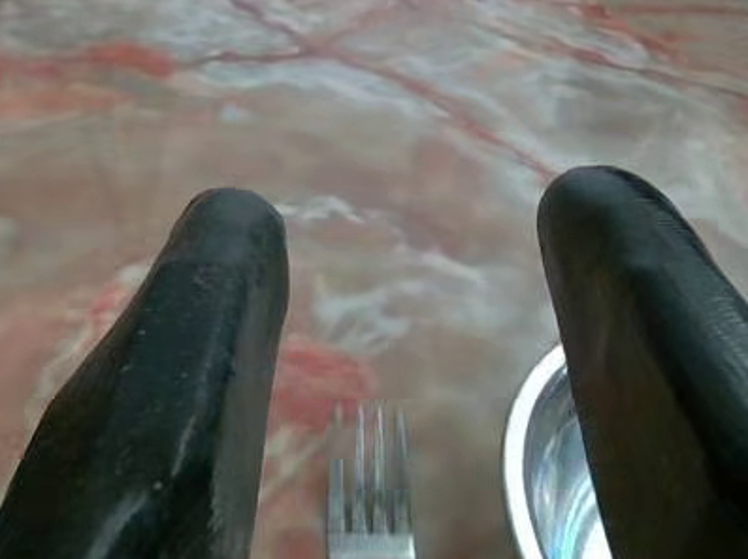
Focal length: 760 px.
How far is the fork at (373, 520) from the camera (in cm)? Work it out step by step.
Physical span ≈ 2.4 cm
Endpoints: (326, 520), (413, 520)
Span in pixels = 413 - 326 = 87 px
Depth = focal length × physical span / span in pixels = 760 × 2.4 / 87 = 21.0 cm
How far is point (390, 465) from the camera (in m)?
0.22
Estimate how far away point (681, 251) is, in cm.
8.2
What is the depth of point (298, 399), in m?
0.24
